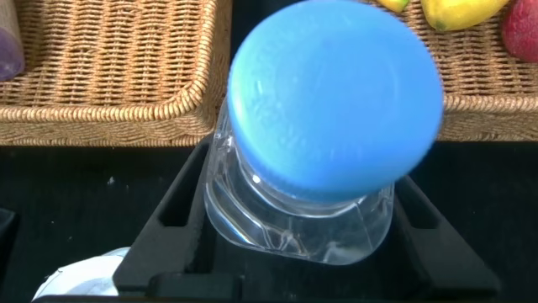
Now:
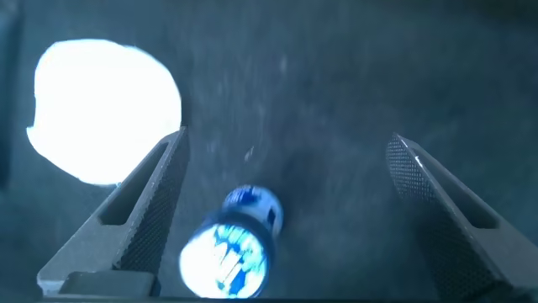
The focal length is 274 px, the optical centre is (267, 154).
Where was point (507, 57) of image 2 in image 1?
[515, 207]
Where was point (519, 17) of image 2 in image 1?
[508, 171]
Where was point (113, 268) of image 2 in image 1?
on the gripper
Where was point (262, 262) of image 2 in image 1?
out of view
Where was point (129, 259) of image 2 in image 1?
on the gripper
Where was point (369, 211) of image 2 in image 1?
out of view
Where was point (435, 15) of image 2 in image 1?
[437, 177]
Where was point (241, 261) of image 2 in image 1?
out of view
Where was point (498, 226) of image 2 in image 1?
on the gripper
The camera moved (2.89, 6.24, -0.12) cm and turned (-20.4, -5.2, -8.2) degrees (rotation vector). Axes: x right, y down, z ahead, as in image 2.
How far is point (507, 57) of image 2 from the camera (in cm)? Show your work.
Match in image 1: (515, 207)
Lens distortion: small
Corrected for the turn = (515, 207) rotated by (20.4, 5.2, 8.2) degrees = (552, 148)
Disparity in y = 148 − 57 = 91 px
Pixels from centre = 148 − 154 = -6 px
Depth = (focal length × move down − pixels from centre × move ahead) ÷ disparity = (274 × 6.24 − (-6) × (-0.12)) ÷ 91 = (1709.76 − 0.72) ÷ 91 = 1709.04 ÷ 91 = 18.8 cm
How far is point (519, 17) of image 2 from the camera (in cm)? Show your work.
Match in image 1: (508, 171)
Lens distortion: small
Corrected for the turn = (508, 171) rotated by (20.4, 5.2, 8.2) degrees = (563, 109)
Disparity in y = 109 − 17 = 92 px
Pixels from centre = 109 − 154 = -45 px
Depth = (focal length × move down − pixels from centre × move ahead) ÷ disparity = (274 × 6.24 − (-45) × (-0.12)) ÷ 92 = (1709.76 − 5.4) ÷ 92 = 1704.36 ÷ 92 = 18.5 cm
